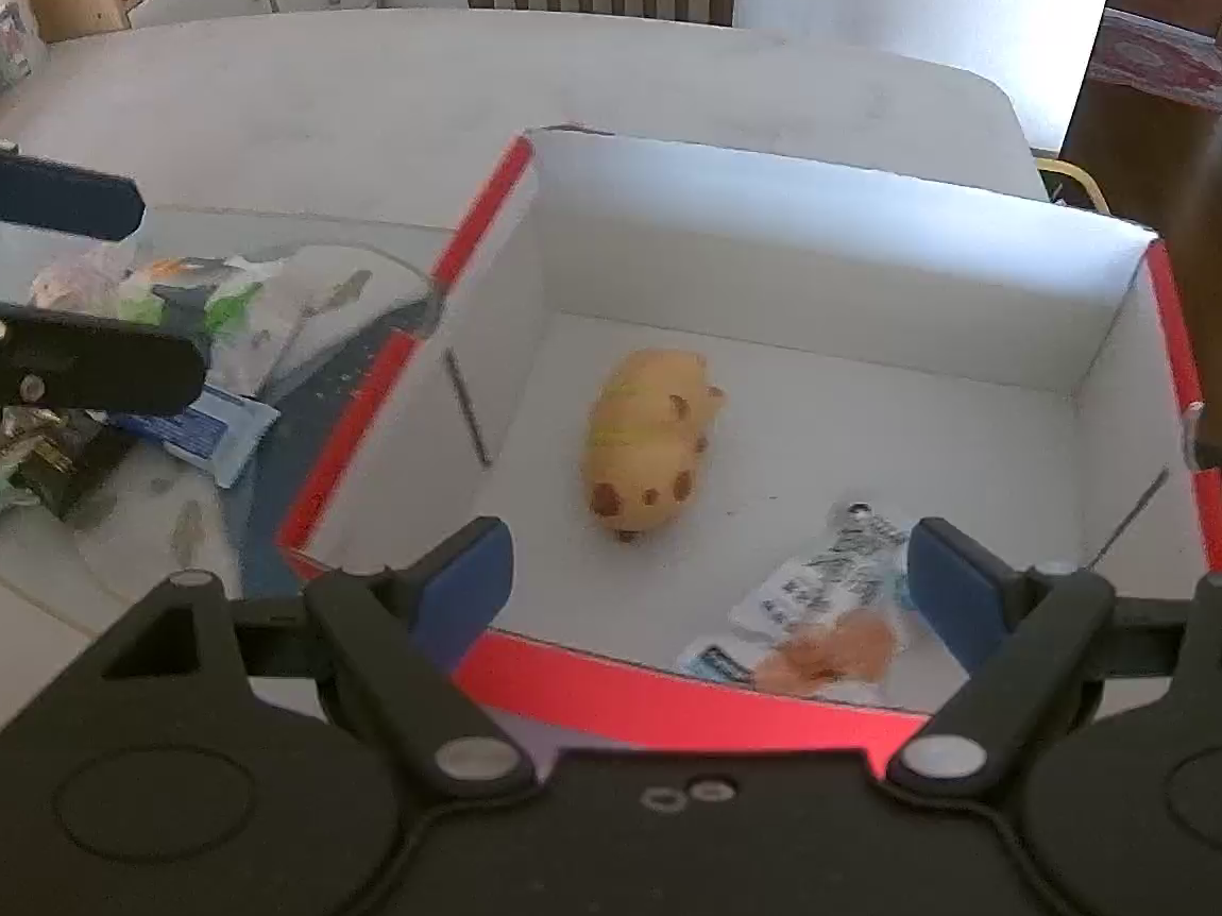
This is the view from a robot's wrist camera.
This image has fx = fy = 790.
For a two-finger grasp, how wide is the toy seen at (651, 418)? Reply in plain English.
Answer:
The real-world width of the toy seen at (651, 418) is close to 4.6 centimetres.
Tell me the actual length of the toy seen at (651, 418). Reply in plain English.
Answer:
The longest side of the toy seen at (651, 418) is approximately 7.7 centimetres.
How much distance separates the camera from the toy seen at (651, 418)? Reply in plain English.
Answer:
The toy seen at (651, 418) sits 30.5 centimetres from the camera.
